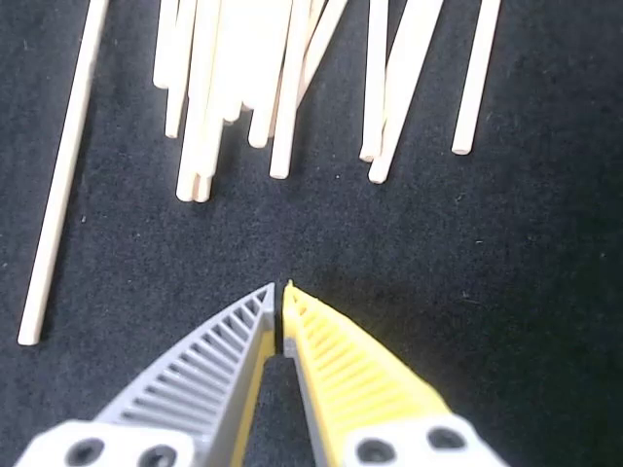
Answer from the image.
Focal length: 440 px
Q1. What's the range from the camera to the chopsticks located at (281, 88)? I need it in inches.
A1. 5.9 inches

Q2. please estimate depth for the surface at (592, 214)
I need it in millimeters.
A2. 141 millimeters

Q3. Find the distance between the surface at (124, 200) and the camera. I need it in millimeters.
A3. 154 millimeters

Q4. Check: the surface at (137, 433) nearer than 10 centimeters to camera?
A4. yep

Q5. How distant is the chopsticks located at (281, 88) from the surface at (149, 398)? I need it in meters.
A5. 0.106 meters

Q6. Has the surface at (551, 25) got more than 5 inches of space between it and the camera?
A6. yep

